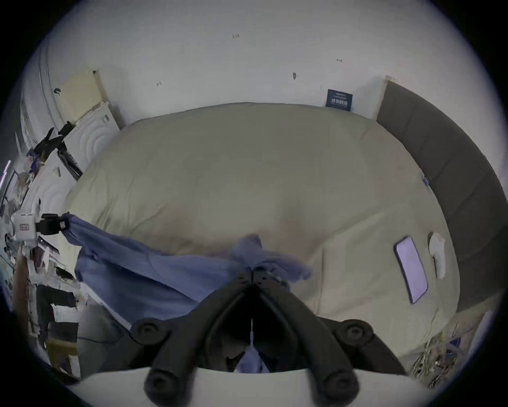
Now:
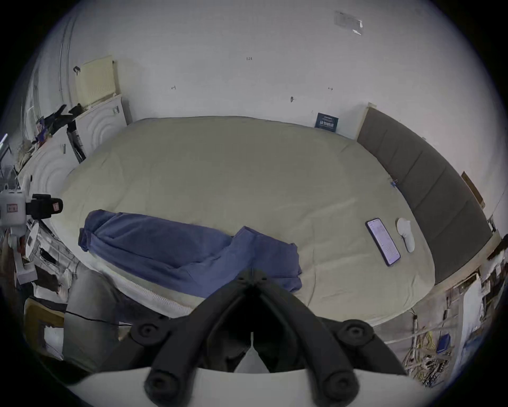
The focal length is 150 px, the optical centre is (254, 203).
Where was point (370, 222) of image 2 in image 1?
[399, 245]
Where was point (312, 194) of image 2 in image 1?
[326, 210]
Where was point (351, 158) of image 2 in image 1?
[374, 146]
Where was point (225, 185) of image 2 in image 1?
[208, 207]
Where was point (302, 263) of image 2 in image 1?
hidden
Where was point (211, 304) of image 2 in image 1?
on the gripper
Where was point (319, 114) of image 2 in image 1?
[329, 91]
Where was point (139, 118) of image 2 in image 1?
[131, 120]
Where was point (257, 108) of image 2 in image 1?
[255, 91]
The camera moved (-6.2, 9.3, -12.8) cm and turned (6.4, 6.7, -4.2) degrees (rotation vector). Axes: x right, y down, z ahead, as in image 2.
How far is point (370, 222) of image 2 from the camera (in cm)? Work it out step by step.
In image 1: (399, 245)
Lens distortion: too large to triangulate
Depth: about 39.3 cm
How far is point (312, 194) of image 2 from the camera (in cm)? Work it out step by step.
In image 1: (326, 210)
Lens distortion: too large to triangulate
Depth: about 46.3 cm
